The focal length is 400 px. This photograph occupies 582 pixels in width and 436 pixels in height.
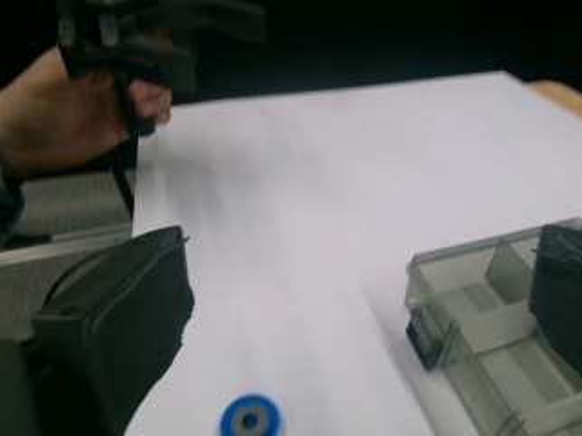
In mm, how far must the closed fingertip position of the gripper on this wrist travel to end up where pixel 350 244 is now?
188

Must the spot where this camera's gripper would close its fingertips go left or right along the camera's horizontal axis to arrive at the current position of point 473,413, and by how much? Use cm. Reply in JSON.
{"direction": "right", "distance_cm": 7.3}

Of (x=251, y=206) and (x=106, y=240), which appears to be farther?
(x=106, y=240)

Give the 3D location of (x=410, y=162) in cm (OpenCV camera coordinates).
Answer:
(11.7, -5.4, 38.0)

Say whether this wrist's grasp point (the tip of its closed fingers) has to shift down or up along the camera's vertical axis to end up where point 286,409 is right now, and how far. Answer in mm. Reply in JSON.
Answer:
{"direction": "down", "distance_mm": 93}

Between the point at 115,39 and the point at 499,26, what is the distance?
3.987 feet

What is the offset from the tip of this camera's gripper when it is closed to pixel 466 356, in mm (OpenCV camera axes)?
(66, 60, 71)

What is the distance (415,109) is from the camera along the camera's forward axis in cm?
46.8

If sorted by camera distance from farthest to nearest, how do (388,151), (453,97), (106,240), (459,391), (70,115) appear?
(106,240)
(453,97)
(388,151)
(70,115)
(459,391)

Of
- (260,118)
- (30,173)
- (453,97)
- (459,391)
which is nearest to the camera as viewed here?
(459,391)

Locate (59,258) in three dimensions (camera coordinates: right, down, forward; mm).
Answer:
(-664, 118, 1195)

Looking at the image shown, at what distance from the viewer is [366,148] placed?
0.402m

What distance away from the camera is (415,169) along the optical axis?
37.1cm

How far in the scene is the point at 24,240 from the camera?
1251 millimetres

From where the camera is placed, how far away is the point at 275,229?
31.2cm

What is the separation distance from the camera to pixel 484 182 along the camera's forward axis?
35.3cm

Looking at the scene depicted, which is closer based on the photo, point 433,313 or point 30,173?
point 433,313

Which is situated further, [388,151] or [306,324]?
[388,151]

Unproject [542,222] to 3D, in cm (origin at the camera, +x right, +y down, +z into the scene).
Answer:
(20.9, 0.4, 31.0)

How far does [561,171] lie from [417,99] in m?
0.195

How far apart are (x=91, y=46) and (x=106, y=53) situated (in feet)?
0.054

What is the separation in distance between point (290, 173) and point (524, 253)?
0.207 metres

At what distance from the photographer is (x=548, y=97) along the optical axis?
0.534 m

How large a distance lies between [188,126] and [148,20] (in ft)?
0.499

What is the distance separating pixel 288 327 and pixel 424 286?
86 mm

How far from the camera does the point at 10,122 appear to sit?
31.1cm

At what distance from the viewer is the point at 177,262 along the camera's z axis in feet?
0.279
